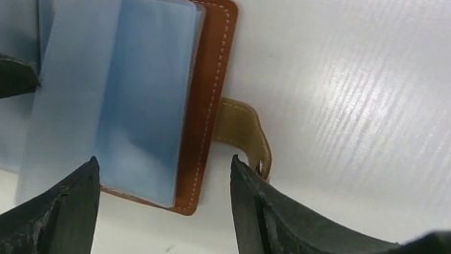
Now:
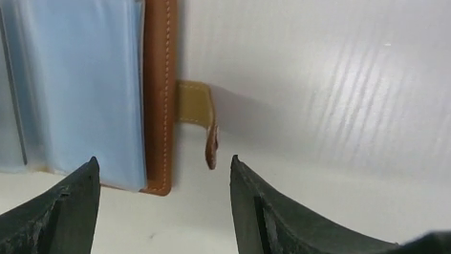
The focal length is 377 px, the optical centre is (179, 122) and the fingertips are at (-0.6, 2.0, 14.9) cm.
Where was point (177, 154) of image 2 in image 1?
[207, 174]
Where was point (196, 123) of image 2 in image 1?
[234, 145]
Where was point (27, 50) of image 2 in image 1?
[63, 45]
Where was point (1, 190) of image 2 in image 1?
[7, 190]
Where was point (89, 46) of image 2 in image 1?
[137, 50]
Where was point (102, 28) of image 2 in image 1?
[155, 33]
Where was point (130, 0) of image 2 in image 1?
[192, 7]
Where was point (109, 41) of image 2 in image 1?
[160, 48]
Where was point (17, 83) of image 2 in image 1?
[45, 78]
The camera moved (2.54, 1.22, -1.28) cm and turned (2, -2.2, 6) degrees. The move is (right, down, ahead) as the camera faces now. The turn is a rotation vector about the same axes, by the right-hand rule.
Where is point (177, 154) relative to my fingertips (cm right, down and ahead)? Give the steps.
Same point in image 1: (207, 174)
Lens distortion: small
With the camera's turn undone = (207, 174) rotated by (-2, 2.2, -6) degrees = (228, 184)
Shift in x = 228 - 177 = 51 px
Pixels from centre = 228 - 179 = 49 px
Depth = (focal length * move right - pixels from centre * move ahead) / shift = (377 * 2.54 - 49 * (-1.28)) / 51 = (957.58 - (-62.72)) / 51 = 1020.3 / 51 = 20.0 cm
Right of the camera = (x - centre x) * depth / focal length = (177 - 179) * 20.0 / 377 = -0.1 cm
Down from the camera = (y - centre y) * depth / focal length = (154 - 122) * 20.0 / 377 = 1.7 cm
Offset = (right, down, depth) - fingertips = (-0.1, 1.7, 20.0) - (-0.6, 2.0, 14.9) = (0.5, -0.3, 5.1) cm
Would the fingertips close on that exact spot? no
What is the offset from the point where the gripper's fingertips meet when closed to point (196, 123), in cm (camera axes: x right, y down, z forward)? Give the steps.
Same point in image 1: (234, 145)
Lens distortion: small
With the camera's turn undone = (234, 145) rotated by (-2, 2.2, -6) degrees = (252, 152)
Shift in x = 252 - 196 = 56 px
Pixels from centre = 252 - 179 = 73 px
Depth = (focal length * move right - pixels from centre * move ahead) / shift = (377 * 2.54 - 73 * (-1.28)) / 56 = (957.58 - (-93.44)) / 56 = 1051.02 / 56 = 18.8 cm
Right of the camera = (x - centre x) * depth / focal length = (196 - 179) * 18.8 / 377 = 0.8 cm
Down from the camera = (y - centre y) * depth / focal length = (123 - 122) * 18.8 / 377 = 0.0 cm
Offset = (right, down, depth) - fingertips = (0.8, 0.0, 18.8) - (-0.6, 2.0, 14.9) = (1.4, -2.0, 3.9) cm
Would the fingertips close on that exact spot? no
